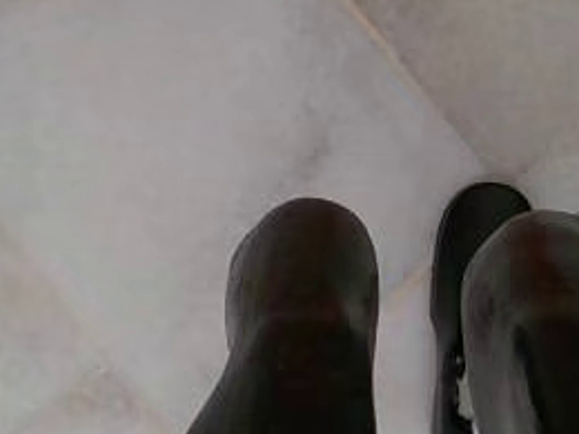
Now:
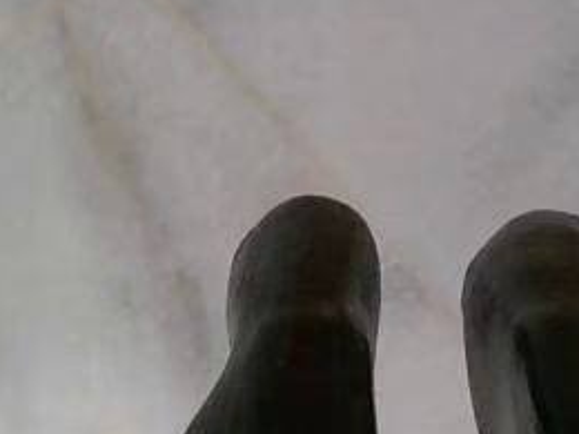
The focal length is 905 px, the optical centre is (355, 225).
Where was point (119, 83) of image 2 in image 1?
out of view
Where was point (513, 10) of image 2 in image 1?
[222, 125]
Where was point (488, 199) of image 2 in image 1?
[197, 308]
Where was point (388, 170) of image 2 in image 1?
[99, 277]
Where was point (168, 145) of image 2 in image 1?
out of view
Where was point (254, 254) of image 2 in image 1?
on the gripper
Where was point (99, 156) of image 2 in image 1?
out of view
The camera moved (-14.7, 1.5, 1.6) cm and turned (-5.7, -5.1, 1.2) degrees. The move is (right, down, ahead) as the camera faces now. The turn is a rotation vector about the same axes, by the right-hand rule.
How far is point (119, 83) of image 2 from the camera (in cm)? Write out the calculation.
In image 1: out of view, so can't triangulate
Depth by eye ≈ 66.0 cm
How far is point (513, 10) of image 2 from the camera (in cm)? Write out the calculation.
In image 1: (222, 125)
Lens distortion: small
Corrected for the turn = (222, 125) rotated by (5.7, 5.1, -1.2) degrees = (299, 36)
Disparity in x = 299 − 513 = -214 px
Pixels from centre = 299 − 355 = -56 px
Depth = (focal length × move right − pixels from centre × move ahead) ÷ disparity = (905 × (-14.7) − (-56) × 1.6) ÷ (-214) = (-13303.5 − (-89.6)) ÷ (-214) = -13213.9 ÷ (-214) = 61.7 cm
